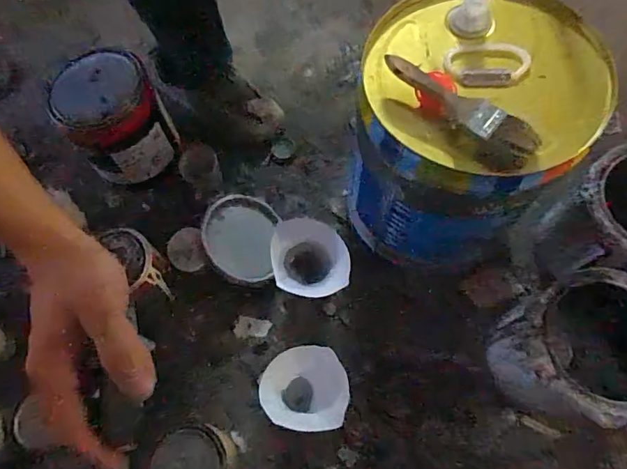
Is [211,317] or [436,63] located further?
[211,317]

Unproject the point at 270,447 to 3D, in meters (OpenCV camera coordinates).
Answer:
(-0.063, 0.305, 0.687)

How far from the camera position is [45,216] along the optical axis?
299mm

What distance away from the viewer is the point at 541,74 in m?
0.52

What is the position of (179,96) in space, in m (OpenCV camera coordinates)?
(-0.229, -0.236, 0.800)

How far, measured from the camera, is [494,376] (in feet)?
2.31

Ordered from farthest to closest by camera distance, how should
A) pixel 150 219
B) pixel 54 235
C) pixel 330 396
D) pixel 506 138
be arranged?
pixel 150 219
pixel 330 396
pixel 506 138
pixel 54 235

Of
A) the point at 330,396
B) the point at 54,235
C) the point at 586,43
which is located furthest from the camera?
the point at 330,396

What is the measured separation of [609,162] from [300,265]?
41.7 cm

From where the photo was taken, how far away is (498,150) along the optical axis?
0.47m

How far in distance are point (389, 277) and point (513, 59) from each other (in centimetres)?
38.1

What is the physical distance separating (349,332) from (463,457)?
0.23 metres

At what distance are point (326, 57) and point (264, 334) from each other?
0.53m

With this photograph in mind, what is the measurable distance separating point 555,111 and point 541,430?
420 mm

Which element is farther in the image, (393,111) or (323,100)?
(323,100)

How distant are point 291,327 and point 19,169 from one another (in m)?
0.51

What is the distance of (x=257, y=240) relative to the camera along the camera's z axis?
764mm

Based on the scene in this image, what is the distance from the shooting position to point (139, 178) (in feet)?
2.63

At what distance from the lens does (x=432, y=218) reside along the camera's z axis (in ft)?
2.59

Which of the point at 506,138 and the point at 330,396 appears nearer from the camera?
the point at 506,138

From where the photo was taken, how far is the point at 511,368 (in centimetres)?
69.3

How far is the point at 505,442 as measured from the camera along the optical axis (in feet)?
2.20

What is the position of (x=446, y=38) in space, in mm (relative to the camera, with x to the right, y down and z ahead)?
(144, -214, 531)
